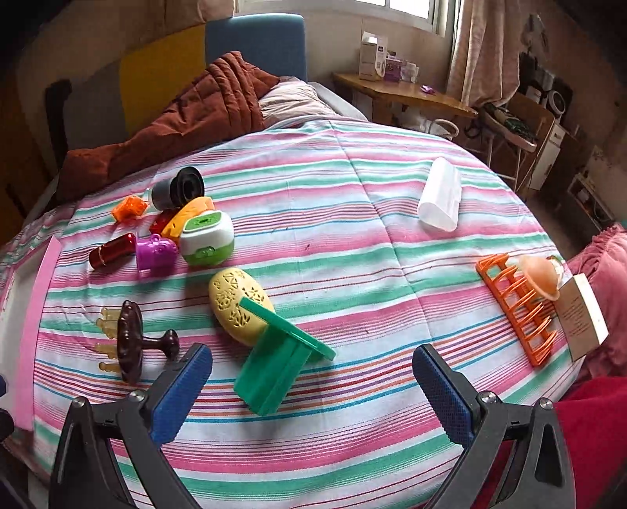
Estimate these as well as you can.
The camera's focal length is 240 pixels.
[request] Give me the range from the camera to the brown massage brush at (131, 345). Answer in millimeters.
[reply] 124 mm
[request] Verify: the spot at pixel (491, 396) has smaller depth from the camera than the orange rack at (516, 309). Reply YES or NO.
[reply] YES
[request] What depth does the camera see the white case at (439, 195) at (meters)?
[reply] 0.257 m
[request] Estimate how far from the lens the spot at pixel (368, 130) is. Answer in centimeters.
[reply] 41.4 cm
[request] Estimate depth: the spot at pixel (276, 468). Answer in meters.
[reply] 0.120 m
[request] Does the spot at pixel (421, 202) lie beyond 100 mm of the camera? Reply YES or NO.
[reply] YES
